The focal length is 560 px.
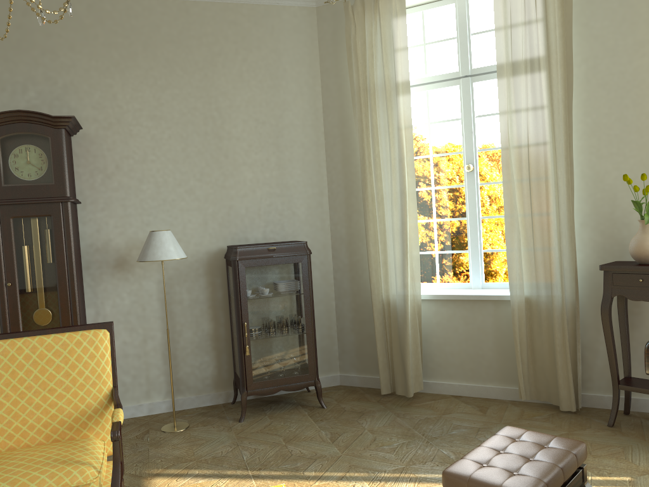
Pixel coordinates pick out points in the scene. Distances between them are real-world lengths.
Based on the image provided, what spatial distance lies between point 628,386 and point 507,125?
2031 mm

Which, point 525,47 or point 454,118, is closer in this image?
point 525,47

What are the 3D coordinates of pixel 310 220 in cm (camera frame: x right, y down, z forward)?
(-13, -21, 516)

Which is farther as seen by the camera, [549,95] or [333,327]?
[333,327]

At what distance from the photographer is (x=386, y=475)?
337 cm

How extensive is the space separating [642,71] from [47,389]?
4.28m

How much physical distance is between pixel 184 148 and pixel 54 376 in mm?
2509

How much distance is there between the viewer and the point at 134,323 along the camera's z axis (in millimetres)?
4724

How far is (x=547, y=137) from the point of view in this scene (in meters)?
4.11

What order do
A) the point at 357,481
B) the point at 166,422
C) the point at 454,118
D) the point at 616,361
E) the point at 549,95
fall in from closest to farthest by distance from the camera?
the point at 357,481 → the point at 616,361 → the point at 549,95 → the point at 166,422 → the point at 454,118

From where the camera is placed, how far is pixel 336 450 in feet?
12.4

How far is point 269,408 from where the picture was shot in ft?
15.5

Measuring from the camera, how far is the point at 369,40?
15.5 feet

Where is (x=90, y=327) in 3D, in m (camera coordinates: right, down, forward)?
(-1.20, 0.43, 2.90)

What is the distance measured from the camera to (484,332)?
4620mm

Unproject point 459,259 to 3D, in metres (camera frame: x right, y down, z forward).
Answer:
(1.20, 0.14, 5.00)

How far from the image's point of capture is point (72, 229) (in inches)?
162

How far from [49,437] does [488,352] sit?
3.27 metres

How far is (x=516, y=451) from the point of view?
229 centimetres

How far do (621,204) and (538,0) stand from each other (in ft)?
5.25

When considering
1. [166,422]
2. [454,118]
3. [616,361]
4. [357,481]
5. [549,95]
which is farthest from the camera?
[454,118]

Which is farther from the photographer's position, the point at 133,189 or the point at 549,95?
the point at 133,189

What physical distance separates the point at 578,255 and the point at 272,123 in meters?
2.78
